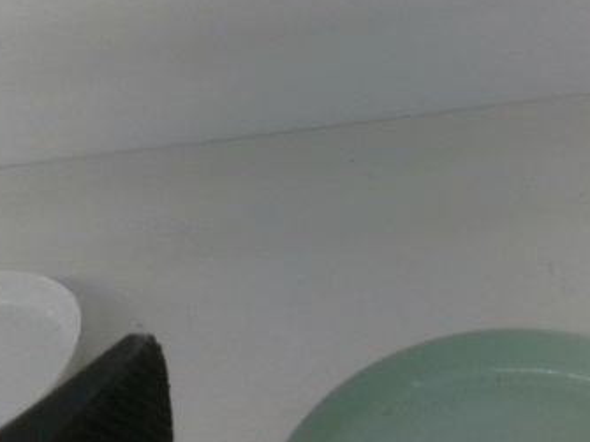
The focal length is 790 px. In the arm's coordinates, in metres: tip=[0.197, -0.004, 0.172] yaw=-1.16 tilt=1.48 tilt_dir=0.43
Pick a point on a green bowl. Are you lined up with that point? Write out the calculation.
Green bowl: at (490, 412)
Spot straight below the gripper: below the picture
Offset right in the picture ~ 0.021 m
Offset up in the picture ~ 0.174 m
Picture right, in the arm's axes = (cos(yaw), sin(yaw)) = (cos(-1.16), sin(-1.16)) = (0.399, -0.917)
Picture up, in the arm's axes = (-sin(yaw), cos(yaw)) = (0.917, 0.399)
Move = offset right * picture right + offset up * picture up = 0.021 * (0.399, -0.917) + 0.174 * (0.917, 0.399) = (0.168, 0.050) m
Target = tip + move = (0.197, -0.004) + (0.168, 0.050) = (0.365, 0.046) m
Distance to move = sqrt(0.168**2 + 0.050**2) = 0.175 m
Lined up (within 0.02 m)? 0.175 >= 0.02, so no
